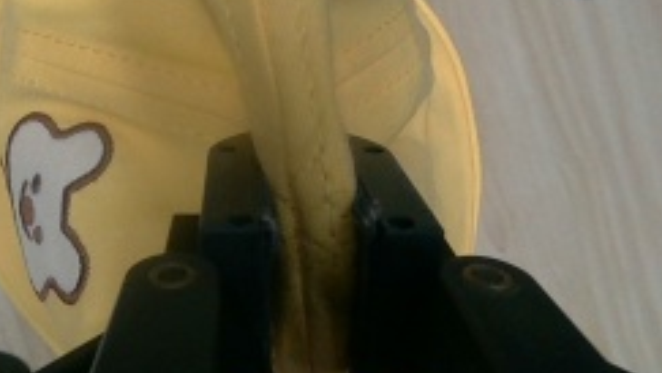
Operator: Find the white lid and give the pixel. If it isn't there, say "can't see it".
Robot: can't see it
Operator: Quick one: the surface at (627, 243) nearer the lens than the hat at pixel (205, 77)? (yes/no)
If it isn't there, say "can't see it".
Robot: no
